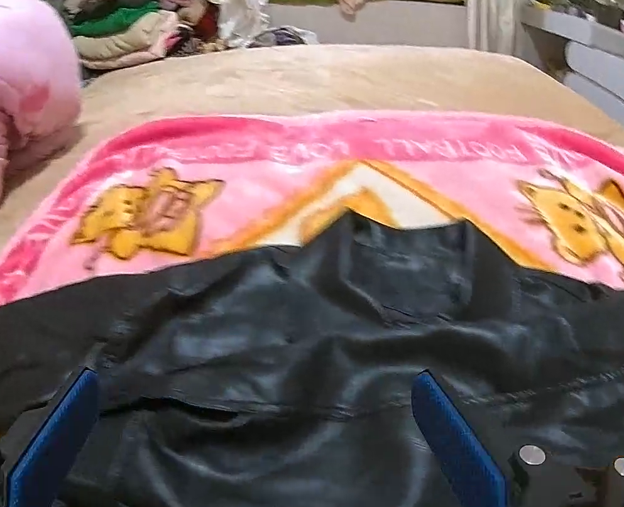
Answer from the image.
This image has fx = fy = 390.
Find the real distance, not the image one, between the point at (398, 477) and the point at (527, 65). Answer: ~159.1 cm
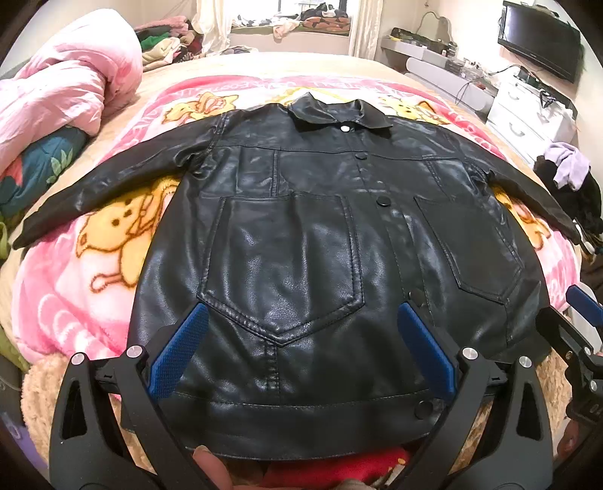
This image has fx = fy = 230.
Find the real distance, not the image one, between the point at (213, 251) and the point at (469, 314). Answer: ~23.7 cm
